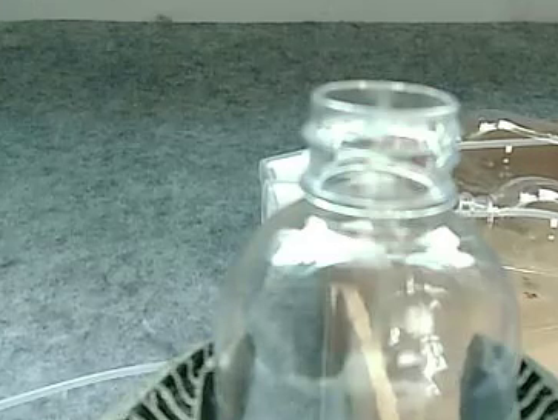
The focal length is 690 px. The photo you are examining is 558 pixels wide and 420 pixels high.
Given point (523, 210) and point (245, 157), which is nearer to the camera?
point (523, 210)

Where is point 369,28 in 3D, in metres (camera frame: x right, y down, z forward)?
(0.060, -0.120, 0.457)

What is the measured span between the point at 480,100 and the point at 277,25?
0.146 meters

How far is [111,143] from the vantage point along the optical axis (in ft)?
1.172

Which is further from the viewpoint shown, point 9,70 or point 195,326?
point 9,70

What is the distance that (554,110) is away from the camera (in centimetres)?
38.8

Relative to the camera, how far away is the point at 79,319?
0.271m

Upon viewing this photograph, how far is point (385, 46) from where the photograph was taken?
0.440m

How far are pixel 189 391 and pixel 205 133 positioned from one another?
270 mm

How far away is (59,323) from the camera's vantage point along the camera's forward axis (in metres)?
0.269

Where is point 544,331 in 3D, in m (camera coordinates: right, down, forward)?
(0.104, 0.048, 0.264)

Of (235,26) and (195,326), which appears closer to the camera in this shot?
(195,326)

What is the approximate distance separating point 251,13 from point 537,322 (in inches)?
11.17

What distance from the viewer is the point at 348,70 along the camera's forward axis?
0.418 metres

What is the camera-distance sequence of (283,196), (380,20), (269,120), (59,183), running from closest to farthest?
(283,196) → (59,183) → (269,120) → (380,20)

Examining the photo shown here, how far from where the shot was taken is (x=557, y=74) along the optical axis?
1.368ft

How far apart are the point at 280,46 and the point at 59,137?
0.150 m

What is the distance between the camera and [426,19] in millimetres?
465

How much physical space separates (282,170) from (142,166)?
0.121 m

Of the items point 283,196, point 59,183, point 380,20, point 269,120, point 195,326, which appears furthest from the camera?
point 380,20

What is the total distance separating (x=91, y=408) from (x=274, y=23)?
295 millimetres

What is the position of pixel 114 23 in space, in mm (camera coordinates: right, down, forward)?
(-104, -118, 453)

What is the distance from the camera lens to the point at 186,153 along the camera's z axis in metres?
0.353
